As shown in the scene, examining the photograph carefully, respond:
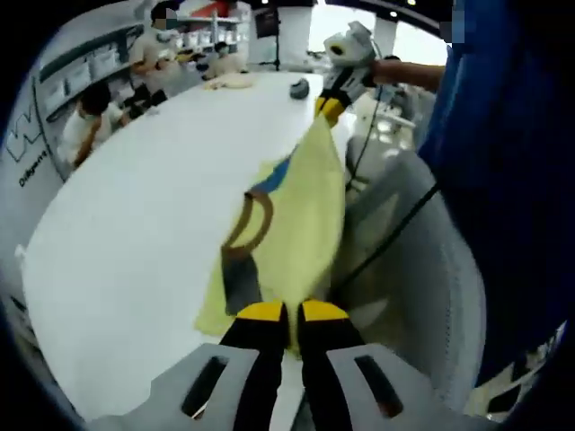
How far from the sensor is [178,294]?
0.737ft

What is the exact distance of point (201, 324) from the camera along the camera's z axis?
191 millimetres

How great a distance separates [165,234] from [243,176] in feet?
0.626

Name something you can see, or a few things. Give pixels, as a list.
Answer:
- large white round table (152, 179)
- pale yellow garment (305, 206)
- grey mesh chair (404, 242)

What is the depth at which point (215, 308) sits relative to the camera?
19.9 centimetres

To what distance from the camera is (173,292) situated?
0.746ft

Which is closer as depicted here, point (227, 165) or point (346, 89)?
point (346, 89)

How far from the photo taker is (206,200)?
0.332 meters

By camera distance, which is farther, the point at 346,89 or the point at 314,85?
the point at 314,85

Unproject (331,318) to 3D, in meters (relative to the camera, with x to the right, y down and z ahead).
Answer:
(0.020, 0.051, 0.087)

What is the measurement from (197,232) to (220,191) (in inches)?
3.53

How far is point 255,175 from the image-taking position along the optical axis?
33.5 cm

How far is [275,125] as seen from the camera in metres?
0.453

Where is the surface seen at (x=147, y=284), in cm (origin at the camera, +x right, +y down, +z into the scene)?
(-25.1, 11.6, 24.7)

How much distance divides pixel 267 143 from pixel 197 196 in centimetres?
18.9

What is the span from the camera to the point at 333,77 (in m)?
0.243

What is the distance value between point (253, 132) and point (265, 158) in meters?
0.151
